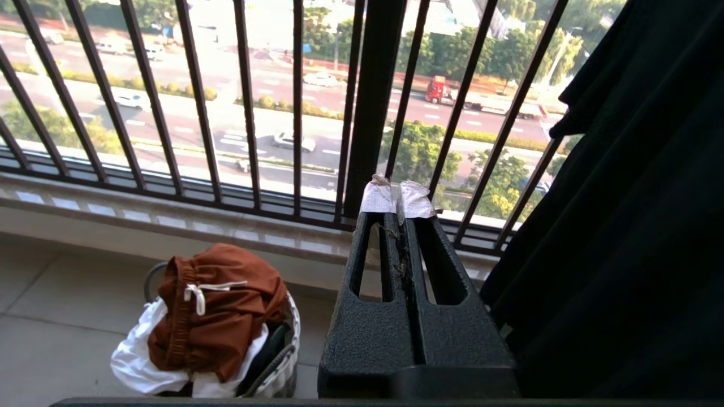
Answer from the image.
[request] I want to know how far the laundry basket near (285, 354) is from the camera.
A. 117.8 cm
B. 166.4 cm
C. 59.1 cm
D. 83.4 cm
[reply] D.
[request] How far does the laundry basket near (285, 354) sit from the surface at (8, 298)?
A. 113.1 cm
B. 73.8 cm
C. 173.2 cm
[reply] A.
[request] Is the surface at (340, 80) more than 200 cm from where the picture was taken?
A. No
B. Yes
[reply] A.
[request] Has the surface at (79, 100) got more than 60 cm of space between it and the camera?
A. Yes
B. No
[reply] A.
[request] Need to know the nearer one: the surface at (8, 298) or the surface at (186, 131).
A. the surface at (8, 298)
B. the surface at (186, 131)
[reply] B.
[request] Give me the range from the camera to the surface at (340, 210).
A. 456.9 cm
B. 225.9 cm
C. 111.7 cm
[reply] C.
